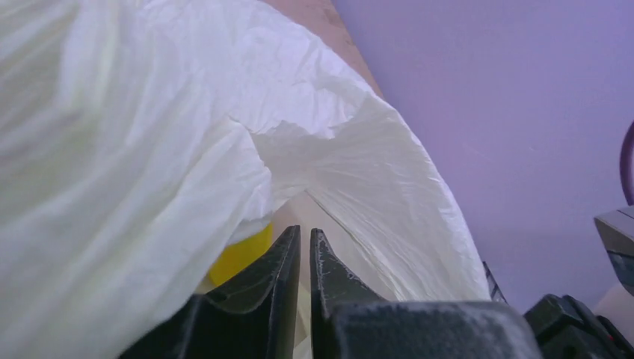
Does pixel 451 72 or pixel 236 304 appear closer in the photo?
pixel 236 304

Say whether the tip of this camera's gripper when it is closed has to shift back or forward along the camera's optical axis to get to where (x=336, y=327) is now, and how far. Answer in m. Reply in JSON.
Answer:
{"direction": "back", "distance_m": 0.115}

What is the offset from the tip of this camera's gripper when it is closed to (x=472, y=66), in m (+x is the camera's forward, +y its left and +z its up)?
(0.391, -0.262, 0.219)

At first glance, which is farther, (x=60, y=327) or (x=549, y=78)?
(x=549, y=78)

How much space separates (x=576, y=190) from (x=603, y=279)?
151mm

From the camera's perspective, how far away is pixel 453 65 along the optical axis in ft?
1.827

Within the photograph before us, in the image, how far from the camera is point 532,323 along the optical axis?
164mm

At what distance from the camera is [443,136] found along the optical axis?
59.4cm

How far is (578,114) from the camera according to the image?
47.1 centimetres

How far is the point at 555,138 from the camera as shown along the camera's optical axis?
49.5 centimetres

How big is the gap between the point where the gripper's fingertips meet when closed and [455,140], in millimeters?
513

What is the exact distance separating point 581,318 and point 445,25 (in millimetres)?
528

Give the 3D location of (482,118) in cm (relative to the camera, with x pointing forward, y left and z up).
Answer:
(54.8, -27.6, 10.9)

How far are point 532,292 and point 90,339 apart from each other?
694 mm

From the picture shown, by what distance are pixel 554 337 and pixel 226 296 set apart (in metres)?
0.157

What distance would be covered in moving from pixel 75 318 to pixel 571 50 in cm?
61.0

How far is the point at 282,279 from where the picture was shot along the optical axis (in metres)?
0.088

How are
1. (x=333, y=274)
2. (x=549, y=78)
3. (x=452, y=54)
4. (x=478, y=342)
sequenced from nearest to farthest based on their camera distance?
1. (x=478, y=342)
2. (x=333, y=274)
3. (x=549, y=78)
4. (x=452, y=54)

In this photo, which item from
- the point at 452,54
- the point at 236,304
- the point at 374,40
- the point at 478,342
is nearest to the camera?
the point at 478,342

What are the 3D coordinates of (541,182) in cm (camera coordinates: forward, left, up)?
(52.0, -35.9, -0.1)

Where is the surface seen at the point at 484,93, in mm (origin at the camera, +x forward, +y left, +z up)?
(538, -274, 149)

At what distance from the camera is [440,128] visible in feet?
1.951

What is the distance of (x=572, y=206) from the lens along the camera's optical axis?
1.646ft

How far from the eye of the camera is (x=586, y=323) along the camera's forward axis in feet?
0.486

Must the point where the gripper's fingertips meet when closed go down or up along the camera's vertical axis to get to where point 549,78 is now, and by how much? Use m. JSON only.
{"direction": "up", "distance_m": 0.182}

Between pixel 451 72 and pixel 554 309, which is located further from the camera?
pixel 451 72

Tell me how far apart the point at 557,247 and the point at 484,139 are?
21.4 cm
